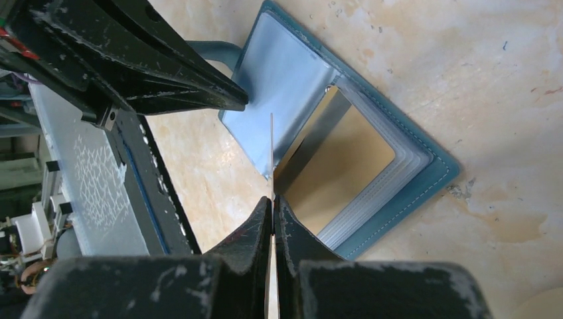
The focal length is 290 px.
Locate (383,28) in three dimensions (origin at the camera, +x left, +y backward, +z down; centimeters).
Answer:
(-5.2, -14.7, -6.9)

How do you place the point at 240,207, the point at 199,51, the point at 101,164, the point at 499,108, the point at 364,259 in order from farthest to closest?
the point at 101,164, the point at 240,207, the point at 199,51, the point at 364,259, the point at 499,108

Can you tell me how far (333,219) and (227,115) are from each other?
12.5 centimetres

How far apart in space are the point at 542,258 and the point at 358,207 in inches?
3.08

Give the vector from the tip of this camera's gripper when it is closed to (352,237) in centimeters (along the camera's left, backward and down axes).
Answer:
(-4.6, -2.1, 2.5)

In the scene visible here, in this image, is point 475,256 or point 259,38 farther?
point 259,38

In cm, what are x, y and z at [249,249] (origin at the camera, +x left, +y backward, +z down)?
(0.9, -8.0, 2.4)

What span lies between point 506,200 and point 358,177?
0.064 metres

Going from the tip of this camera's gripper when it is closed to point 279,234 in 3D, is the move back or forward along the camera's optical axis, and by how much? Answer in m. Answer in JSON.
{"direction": "back", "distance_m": 0.054}

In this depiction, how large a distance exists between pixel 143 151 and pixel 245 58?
0.241 m

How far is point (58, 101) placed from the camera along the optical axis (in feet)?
2.081

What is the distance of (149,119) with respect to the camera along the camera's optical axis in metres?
0.351

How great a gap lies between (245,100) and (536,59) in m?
0.158

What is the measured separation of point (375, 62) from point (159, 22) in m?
0.124

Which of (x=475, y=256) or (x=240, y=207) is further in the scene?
(x=240, y=207)

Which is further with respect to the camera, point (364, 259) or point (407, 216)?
point (364, 259)

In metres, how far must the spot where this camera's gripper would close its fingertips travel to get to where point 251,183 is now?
0.094

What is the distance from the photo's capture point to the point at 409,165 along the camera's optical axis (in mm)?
132

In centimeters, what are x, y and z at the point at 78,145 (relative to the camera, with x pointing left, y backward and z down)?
(41.5, -57.9, -3.3)

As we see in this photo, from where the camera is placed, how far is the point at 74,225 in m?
0.732

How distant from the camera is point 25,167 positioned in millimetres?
4569

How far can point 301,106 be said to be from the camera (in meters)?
0.180

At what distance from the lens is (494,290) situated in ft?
0.438

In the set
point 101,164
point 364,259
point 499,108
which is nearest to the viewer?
point 499,108

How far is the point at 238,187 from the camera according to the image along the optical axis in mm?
254

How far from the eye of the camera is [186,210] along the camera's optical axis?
1.076ft

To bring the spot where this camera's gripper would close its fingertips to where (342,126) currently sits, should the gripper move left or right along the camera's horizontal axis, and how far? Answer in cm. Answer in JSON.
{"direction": "right", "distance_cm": 3.7}
